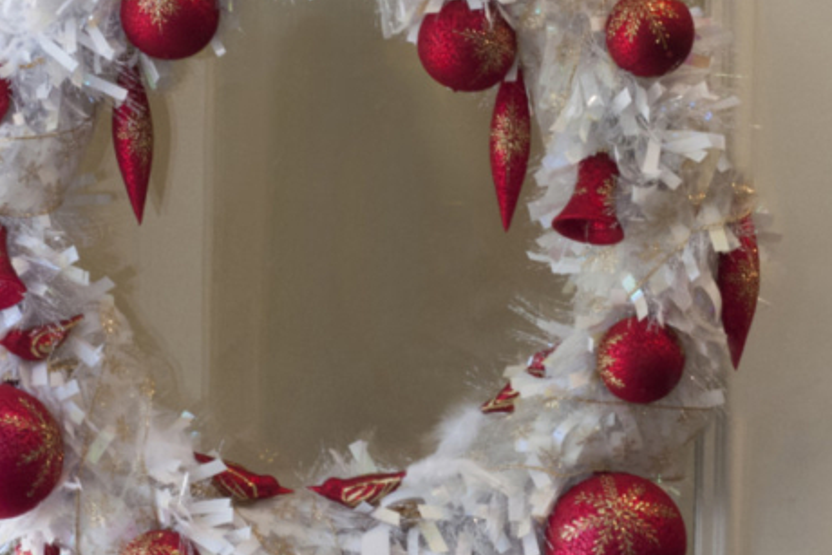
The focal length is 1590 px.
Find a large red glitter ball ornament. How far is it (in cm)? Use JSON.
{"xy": [615, 541], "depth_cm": 88.1}
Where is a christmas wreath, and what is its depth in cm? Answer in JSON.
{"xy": [64, 333], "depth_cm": 94.0}
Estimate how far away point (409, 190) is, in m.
1.015
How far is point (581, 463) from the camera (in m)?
0.922
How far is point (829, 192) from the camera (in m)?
1.028
